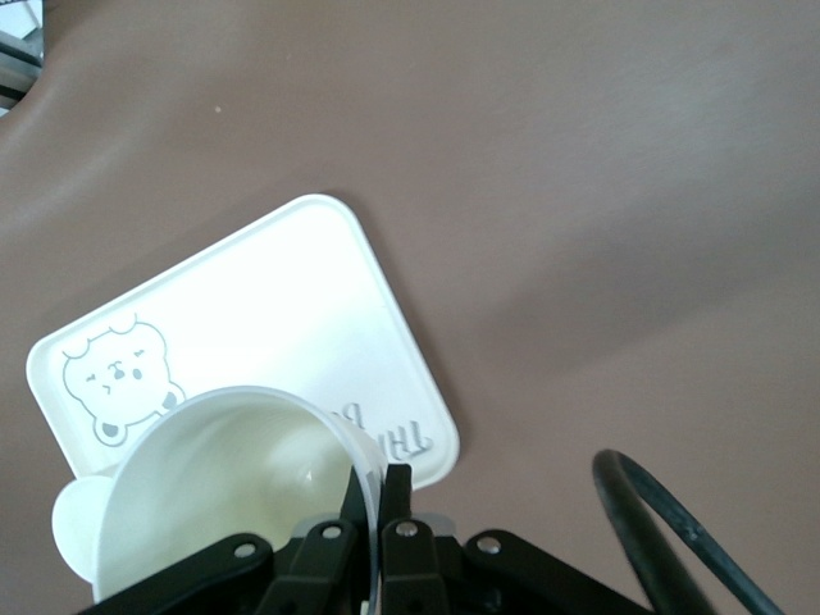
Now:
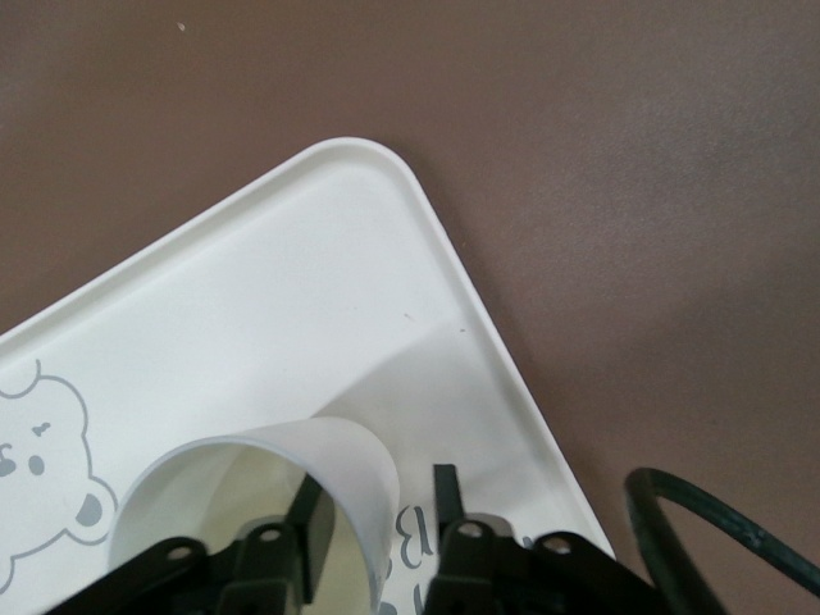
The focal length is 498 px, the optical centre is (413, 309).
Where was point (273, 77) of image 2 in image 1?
[275, 148]
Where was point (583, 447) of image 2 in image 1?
[446, 376]
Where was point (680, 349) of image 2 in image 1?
[501, 325]
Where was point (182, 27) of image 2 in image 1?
[218, 110]
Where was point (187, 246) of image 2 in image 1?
[224, 250]
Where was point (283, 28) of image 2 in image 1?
[281, 117]
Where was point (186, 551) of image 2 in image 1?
on the gripper
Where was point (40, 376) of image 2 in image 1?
[137, 322]
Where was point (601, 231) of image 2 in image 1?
[462, 256]
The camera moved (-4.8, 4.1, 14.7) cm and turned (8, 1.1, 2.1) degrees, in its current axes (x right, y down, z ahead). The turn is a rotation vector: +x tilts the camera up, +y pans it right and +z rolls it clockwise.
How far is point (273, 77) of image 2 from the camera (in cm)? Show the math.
Match in image 1: (275, 148)
Lens distortion: small
With the camera's turn undone = (275, 148) rotated by (-8, -1.1, -2.1) degrees = (265, 226)
Shift in y = 226 − 77 = 149 px
Pixels from centre = 226 − 309 = -83 px
Depth = (focal length × move down − pixels from centre × move ahead) / shift = (498 × 4.1 − (-83) × 14.7) / 149 = (2041.8 − (-1220.1)) / 149 = 3261.9 / 149 = 21.9 cm
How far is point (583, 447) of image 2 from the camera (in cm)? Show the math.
Match in image 1: (446, 376)
Lens distortion: small
With the camera's turn undone = (446, 376) rotated by (-8, -1.1, -2.1) degrees = (441, 447)
Shift in x = 441 − 583 = -142 px
Pixels from centre = 441 − 413 = 28 px
Depth = (focal length × move right − pixels from centre × move ahead) / shift = (498 × (-4.8) − 28 × 14.7) / (-142) = (-2390.4 − 411.6) / (-142) = -2802 / (-142) = 19.7 cm
